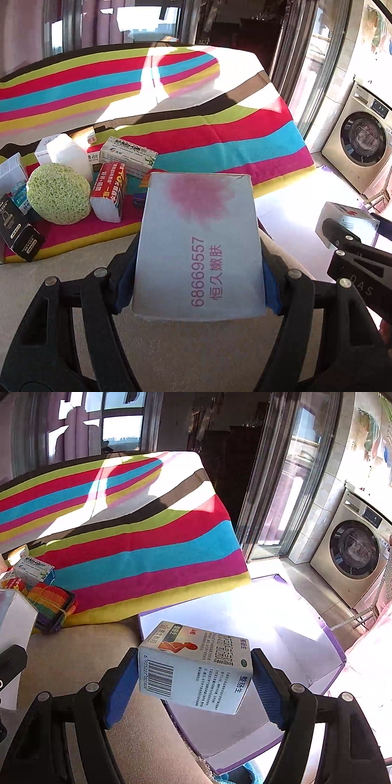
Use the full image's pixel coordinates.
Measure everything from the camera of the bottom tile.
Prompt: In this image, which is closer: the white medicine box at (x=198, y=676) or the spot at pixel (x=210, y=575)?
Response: The white medicine box at (x=198, y=676).

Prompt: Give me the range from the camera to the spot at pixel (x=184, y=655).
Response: 9.7 cm.

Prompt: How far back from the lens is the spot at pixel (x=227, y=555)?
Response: 31.6 cm.

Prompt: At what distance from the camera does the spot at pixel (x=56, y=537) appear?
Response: 31.2 cm.

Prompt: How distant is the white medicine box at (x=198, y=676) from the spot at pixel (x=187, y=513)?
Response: 33.5 cm.

